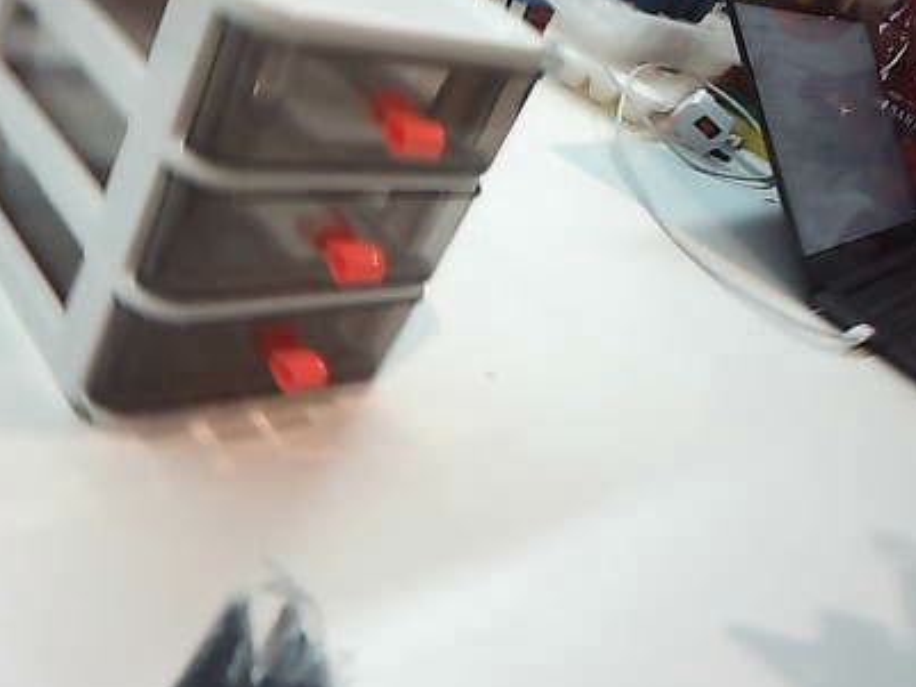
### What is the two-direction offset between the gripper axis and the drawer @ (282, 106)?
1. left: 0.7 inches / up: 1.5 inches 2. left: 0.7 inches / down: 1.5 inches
2.

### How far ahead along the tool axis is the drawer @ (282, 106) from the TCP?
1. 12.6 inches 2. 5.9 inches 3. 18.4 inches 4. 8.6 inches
4.

